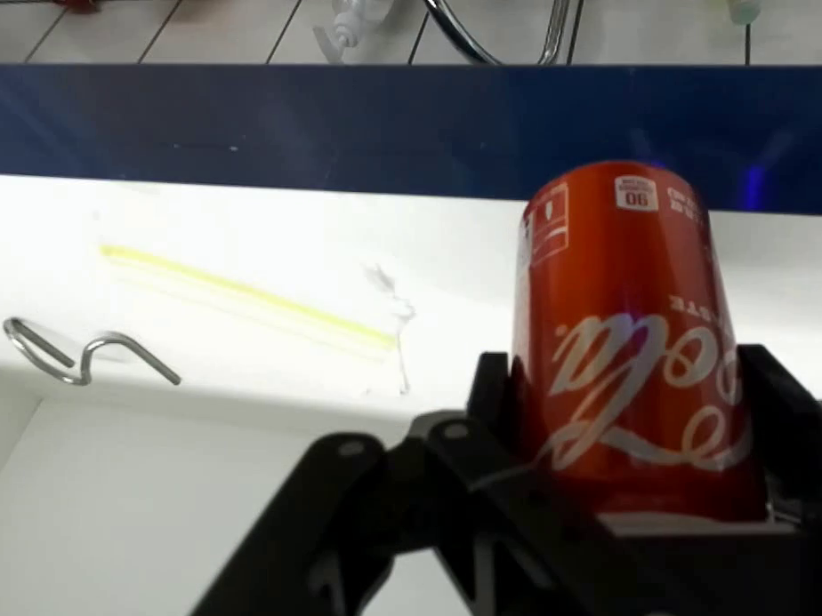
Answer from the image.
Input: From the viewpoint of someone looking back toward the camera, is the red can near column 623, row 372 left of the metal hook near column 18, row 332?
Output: yes
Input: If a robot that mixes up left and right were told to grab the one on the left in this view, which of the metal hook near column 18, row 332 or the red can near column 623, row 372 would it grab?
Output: the red can
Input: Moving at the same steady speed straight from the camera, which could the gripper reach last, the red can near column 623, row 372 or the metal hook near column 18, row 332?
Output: the metal hook
